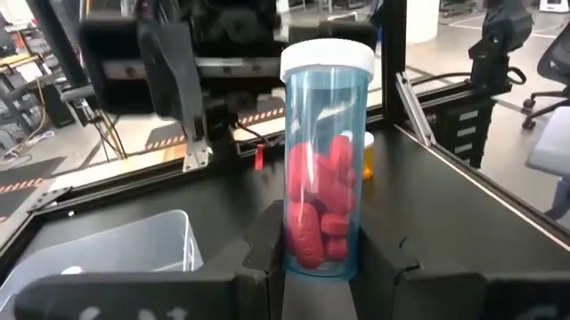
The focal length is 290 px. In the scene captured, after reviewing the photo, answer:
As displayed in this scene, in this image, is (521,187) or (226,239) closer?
(226,239)

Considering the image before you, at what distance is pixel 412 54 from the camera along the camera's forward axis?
138.43 inches

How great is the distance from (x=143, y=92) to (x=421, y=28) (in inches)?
169.34

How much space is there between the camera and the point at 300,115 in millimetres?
76

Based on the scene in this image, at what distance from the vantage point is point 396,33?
50.9 centimetres

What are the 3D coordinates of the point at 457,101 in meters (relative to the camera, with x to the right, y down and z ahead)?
(0.363, -0.131, 0.612)

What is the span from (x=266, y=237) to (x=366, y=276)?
0.095 ft

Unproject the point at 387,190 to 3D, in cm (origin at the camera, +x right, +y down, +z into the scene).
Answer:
(15.1, 4.2, 43.2)

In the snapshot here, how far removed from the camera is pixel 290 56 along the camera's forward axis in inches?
3.02

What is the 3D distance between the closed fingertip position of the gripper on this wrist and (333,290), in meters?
0.24

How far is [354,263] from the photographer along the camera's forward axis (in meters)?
0.08

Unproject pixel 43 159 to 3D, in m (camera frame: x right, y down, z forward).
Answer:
(-2.484, -0.032, 2.901)

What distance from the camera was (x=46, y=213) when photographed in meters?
0.53

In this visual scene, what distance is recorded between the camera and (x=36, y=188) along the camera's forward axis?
95.08 inches

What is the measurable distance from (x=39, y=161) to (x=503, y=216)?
12.274 feet

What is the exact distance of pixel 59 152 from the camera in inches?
117.67

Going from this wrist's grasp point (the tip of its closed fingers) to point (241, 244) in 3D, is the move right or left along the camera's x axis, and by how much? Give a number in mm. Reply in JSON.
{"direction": "left", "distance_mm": 21}

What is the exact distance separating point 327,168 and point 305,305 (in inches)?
10.88

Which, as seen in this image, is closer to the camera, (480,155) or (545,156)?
(545,156)

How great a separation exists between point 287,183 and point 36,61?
4.65 meters

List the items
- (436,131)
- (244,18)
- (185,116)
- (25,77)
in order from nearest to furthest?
(185,116) < (244,18) < (436,131) < (25,77)

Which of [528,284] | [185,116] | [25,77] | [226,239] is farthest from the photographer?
[25,77]

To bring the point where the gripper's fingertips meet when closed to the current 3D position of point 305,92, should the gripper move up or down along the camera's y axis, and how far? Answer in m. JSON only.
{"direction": "up", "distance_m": 0.037}

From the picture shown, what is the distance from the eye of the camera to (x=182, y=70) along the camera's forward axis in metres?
0.15

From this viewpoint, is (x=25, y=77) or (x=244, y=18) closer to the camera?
(x=244, y=18)

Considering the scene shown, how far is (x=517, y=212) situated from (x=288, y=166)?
0.40 metres

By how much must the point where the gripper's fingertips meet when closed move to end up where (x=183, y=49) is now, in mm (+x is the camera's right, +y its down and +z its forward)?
(-67, -82, 49)
